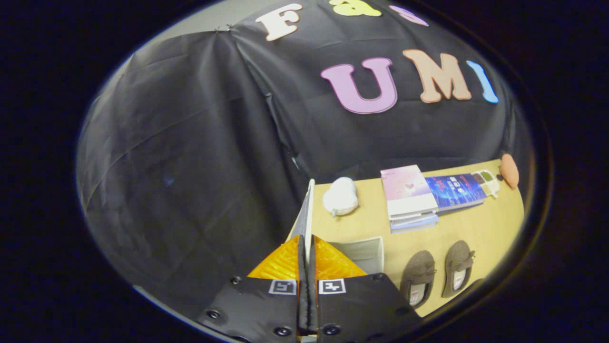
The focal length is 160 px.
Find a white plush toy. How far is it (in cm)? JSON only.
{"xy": [340, 196], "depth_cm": 55.6}
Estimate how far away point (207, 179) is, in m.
0.452
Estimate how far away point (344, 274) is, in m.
0.075
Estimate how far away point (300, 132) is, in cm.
81.9
